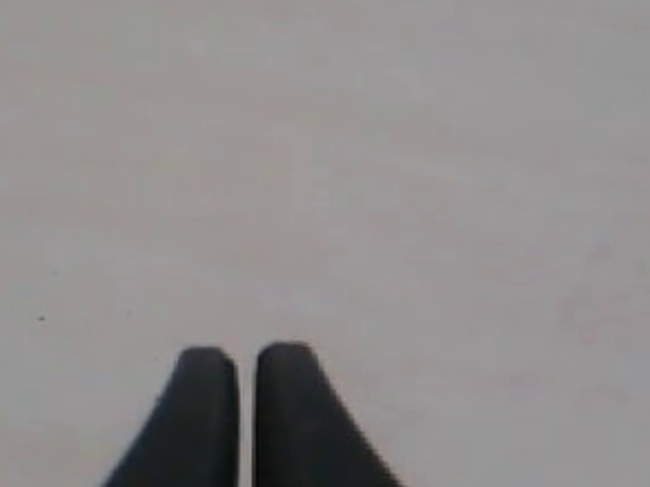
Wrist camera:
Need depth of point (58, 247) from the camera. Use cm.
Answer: 38 centimeters
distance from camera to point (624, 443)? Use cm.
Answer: 36 centimeters
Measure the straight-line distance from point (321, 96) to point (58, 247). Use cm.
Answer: 15 centimeters
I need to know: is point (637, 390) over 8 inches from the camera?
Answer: Yes
